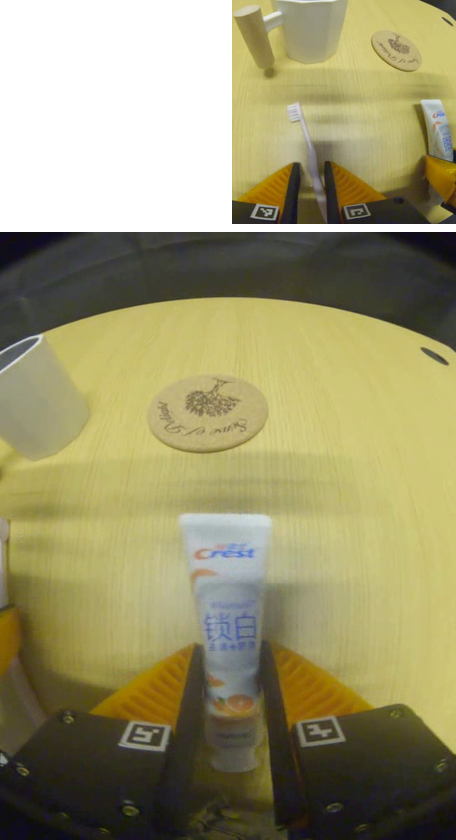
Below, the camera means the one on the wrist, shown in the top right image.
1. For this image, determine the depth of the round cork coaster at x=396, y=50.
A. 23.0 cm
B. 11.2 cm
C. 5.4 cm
A. 23.0 cm
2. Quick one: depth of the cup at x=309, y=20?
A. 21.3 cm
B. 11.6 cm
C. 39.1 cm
B. 11.6 cm
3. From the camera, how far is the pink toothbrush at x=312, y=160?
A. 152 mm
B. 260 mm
A. 152 mm
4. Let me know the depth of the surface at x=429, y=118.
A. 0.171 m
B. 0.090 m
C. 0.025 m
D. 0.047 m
A. 0.171 m
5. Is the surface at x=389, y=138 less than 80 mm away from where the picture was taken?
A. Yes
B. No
B. No
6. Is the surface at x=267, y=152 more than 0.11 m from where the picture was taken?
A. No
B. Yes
B. Yes
